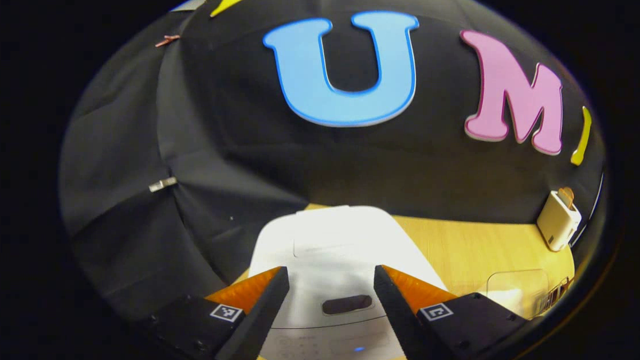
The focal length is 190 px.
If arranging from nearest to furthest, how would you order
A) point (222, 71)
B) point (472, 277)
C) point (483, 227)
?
point (472, 277)
point (222, 71)
point (483, 227)

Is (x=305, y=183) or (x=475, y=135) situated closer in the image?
(x=475, y=135)

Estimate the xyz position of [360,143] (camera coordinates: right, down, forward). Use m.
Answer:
(0.092, -0.097, 0.404)

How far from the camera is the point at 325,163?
1.585 ft

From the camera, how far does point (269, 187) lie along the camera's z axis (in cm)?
63.5

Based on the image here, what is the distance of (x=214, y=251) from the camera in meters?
0.606

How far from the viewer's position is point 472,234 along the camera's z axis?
1.343ft

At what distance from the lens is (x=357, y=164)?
17.89 inches

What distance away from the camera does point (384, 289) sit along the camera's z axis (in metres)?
0.105

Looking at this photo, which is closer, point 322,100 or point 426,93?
point 426,93

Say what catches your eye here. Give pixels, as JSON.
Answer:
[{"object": "dark oval button", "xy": [347, 305]}]

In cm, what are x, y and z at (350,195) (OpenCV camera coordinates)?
(9.4, 5.4, 54.7)

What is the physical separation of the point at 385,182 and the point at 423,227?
8.87 inches

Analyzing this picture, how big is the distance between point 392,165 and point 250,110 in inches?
15.67

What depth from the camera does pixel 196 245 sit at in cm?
55.0

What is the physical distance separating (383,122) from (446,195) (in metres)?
0.293

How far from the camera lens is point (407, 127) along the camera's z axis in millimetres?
338

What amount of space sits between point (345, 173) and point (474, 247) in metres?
0.466
